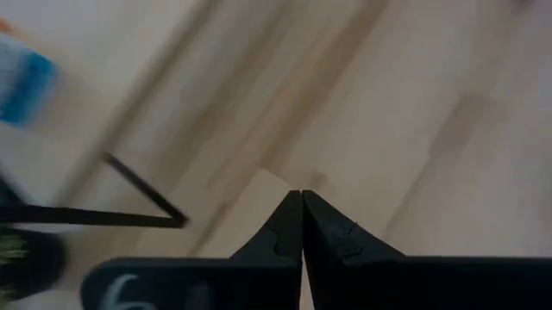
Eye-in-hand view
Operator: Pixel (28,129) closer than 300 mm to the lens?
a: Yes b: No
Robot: a
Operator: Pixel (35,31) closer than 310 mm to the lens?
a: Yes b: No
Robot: a
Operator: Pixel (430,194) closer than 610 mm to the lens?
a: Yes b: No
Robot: a
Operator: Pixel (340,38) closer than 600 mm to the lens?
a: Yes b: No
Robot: a
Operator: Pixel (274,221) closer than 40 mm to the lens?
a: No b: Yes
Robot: a
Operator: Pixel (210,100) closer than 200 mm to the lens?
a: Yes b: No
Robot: b
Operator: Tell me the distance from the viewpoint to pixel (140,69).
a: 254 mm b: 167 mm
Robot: b
